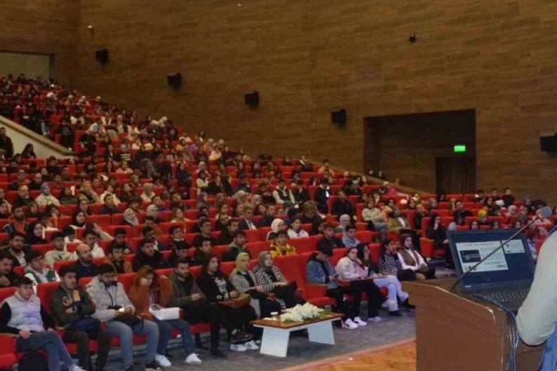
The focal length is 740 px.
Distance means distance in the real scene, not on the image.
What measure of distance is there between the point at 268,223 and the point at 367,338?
12.0ft

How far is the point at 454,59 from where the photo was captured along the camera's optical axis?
14640 millimetres

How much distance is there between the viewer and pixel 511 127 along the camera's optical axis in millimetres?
13881

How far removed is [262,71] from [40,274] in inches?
479

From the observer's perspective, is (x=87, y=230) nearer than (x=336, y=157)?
Yes

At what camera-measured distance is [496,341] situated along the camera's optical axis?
6.98 ft

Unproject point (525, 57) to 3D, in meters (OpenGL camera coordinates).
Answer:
(4.59, 2.39, -13.57)

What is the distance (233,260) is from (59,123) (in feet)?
31.2

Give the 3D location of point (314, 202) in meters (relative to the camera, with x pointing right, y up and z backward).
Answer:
(0.55, -0.25, -11.21)

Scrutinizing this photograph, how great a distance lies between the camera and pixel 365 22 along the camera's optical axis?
16.2 metres

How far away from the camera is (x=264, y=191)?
1219 cm

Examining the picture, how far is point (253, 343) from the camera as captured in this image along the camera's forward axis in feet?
21.9

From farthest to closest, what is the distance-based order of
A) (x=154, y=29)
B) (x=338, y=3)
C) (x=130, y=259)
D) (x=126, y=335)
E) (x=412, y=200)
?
(x=154, y=29), (x=338, y=3), (x=412, y=200), (x=130, y=259), (x=126, y=335)

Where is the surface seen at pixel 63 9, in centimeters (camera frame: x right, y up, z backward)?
(-643, 528, -2249)

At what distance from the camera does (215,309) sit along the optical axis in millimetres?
6495

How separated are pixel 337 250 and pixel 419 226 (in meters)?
3.54

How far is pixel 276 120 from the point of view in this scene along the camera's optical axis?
58.7 feet

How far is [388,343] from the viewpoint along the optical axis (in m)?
6.42

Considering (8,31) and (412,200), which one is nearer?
(412,200)

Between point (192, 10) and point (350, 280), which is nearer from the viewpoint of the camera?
point (350, 280)

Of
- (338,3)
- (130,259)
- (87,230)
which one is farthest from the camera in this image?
(338,3)

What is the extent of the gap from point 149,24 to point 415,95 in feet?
28.0

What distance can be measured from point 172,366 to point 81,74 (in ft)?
59.1
